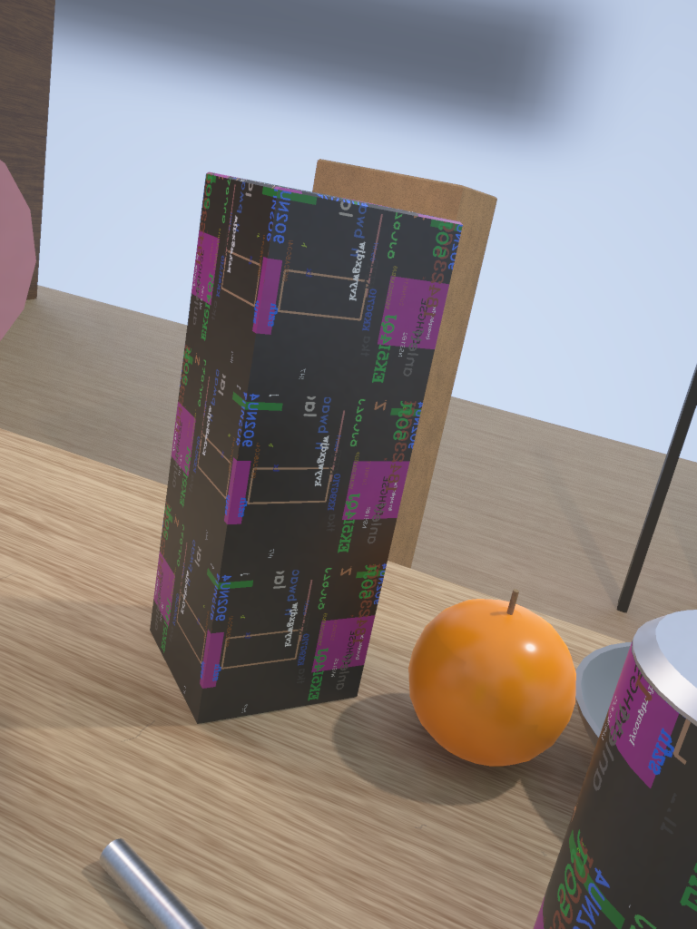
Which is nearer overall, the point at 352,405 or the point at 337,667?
the point at 352,405

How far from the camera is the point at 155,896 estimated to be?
228 mm

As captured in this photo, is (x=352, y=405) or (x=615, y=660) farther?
(x=615, y=660)

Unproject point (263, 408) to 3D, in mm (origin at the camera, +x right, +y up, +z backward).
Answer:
(-29, 19, -276)

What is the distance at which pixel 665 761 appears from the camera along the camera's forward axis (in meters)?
0.170

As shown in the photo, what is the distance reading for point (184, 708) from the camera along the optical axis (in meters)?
0.322

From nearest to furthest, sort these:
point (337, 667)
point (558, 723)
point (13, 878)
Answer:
point (13, 878) → point (558, 723) → point (337, 667)

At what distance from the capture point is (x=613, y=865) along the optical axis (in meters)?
0.182

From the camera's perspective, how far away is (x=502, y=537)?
2.873 m

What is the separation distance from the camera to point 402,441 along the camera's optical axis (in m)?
0.310

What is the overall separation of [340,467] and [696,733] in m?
0.165

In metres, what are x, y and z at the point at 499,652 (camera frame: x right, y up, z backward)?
(0.056, -0.070, -0.299)

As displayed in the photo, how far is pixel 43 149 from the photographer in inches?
199.41

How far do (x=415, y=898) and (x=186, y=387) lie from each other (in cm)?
20.3

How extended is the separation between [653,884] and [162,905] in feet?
0.438

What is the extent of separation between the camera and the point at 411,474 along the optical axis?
1.875 meters

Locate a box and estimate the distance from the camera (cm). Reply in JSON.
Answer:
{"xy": [292, 440], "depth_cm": 28.7}

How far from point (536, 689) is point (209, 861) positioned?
5.06 inches
